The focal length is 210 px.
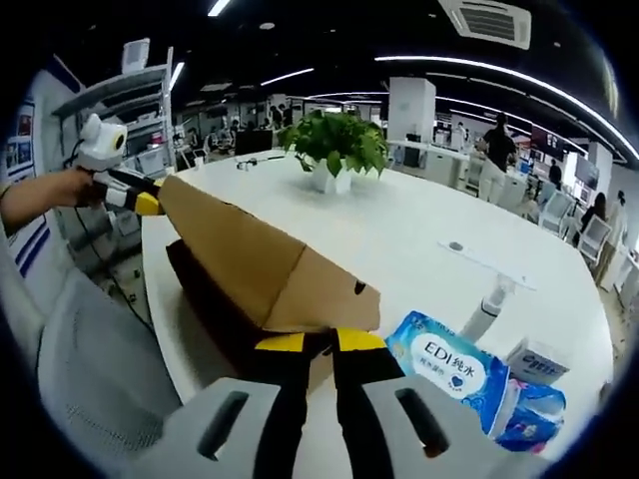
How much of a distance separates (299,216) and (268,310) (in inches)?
20.07

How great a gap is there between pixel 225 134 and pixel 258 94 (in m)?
1.63

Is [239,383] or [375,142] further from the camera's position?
[375,142]

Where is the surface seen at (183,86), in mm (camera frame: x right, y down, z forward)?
(-3582, -3909, 3553)

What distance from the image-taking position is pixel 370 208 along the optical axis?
628 millimetres

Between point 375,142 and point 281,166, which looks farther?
point 281,166

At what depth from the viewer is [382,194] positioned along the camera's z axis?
74.2cm

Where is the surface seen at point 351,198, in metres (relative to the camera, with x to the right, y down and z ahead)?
(0.106, -0.127, 0.696)

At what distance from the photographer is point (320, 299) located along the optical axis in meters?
0.10

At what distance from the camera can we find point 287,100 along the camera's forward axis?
562.6cm

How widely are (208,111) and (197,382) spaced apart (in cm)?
670.2

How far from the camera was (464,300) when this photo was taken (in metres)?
0.30

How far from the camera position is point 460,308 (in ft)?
0.94

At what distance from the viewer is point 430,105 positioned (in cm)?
420.5

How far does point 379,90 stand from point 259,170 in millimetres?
5671

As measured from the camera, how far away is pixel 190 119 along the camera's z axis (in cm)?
452.5

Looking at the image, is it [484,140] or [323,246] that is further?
[484,140]
